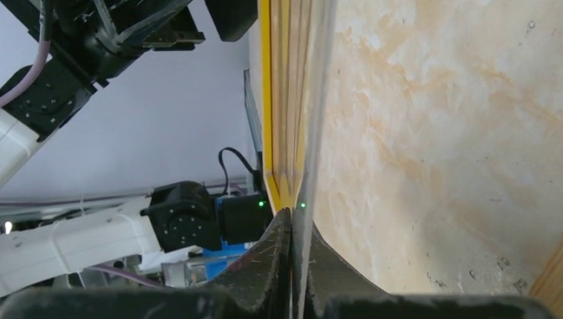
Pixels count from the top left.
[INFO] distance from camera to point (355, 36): 176 mm
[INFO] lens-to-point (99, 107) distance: 696 mm
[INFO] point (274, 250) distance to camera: 99 mm
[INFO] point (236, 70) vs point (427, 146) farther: point (236, 70)
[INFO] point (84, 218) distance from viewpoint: 466 mm
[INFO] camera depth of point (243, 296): 68 mm
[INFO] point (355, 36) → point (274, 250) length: 118 mm
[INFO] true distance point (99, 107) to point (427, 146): 691 mm
